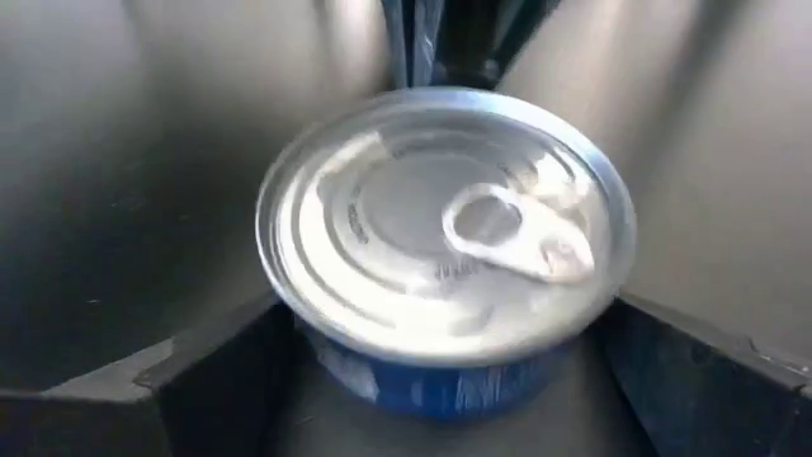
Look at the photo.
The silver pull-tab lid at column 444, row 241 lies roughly 30 mm from the fingertips.
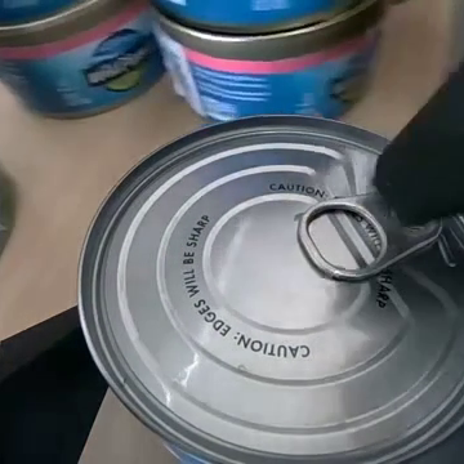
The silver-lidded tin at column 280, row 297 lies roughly 31 mm from the fingertips.
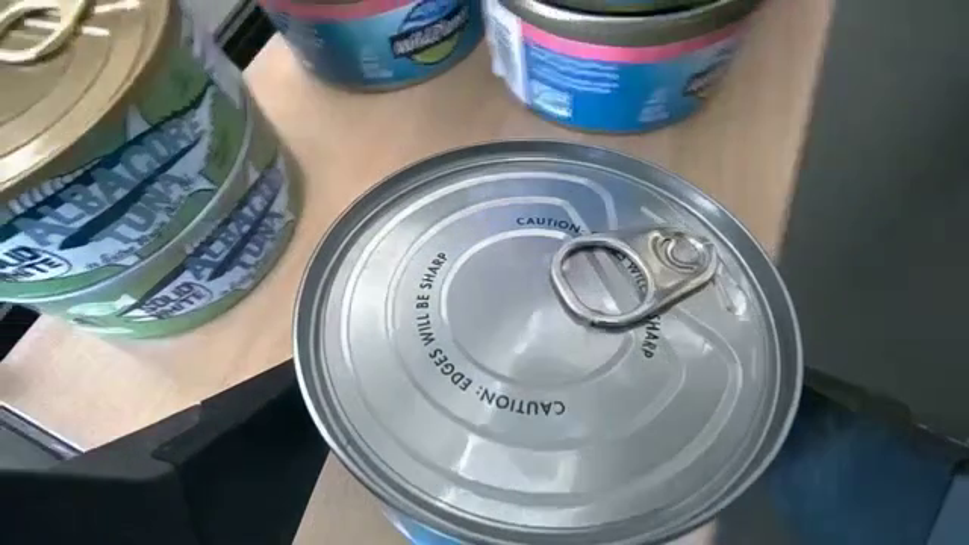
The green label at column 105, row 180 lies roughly 96 mm from the fingertips.
